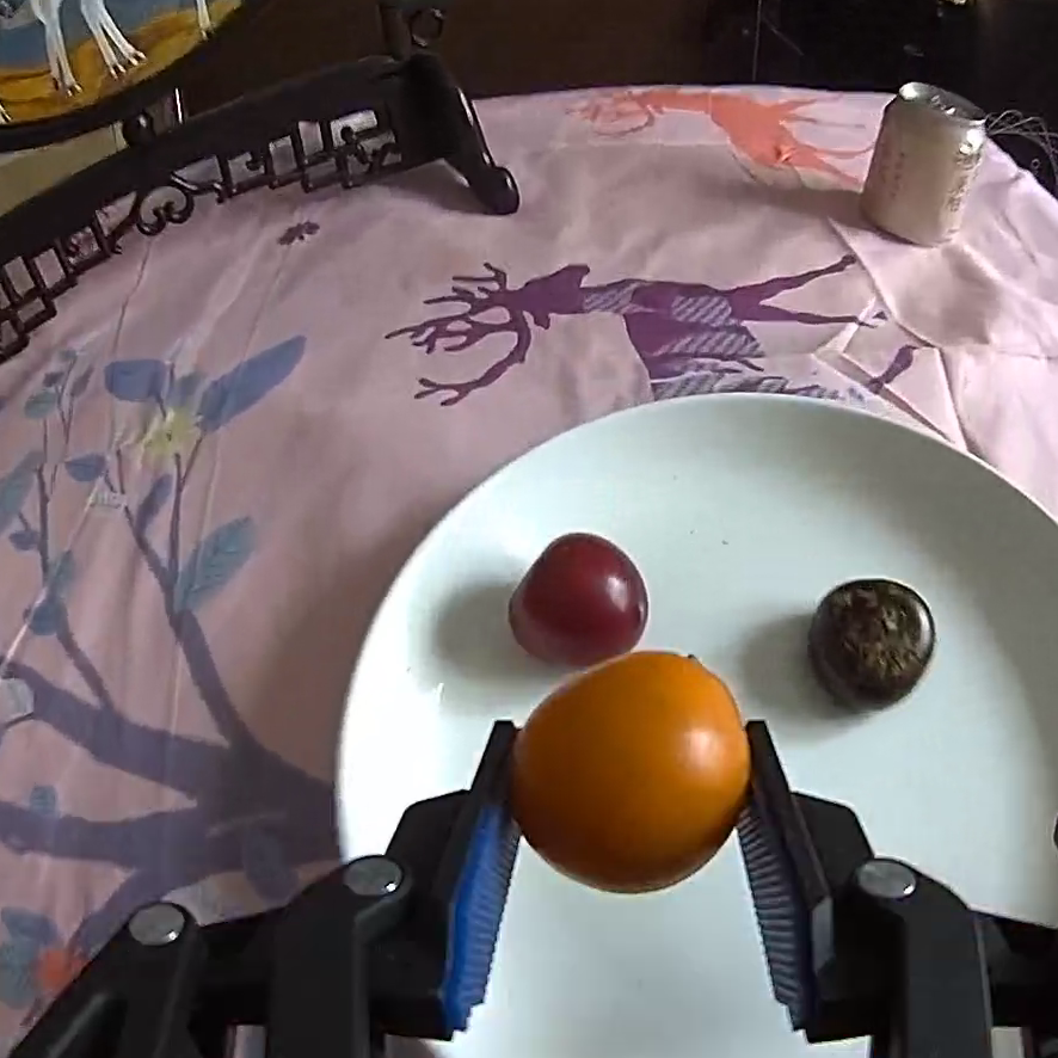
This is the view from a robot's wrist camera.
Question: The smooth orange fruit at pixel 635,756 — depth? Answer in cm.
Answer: 9.6cm

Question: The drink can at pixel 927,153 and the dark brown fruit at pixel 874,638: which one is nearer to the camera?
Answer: the dark brown fruit

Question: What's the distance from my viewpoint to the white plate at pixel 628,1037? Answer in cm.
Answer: 16.3cm

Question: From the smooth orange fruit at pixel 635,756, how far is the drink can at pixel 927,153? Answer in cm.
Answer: 39.6cm

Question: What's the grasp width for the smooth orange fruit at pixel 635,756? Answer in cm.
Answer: 3.5cm

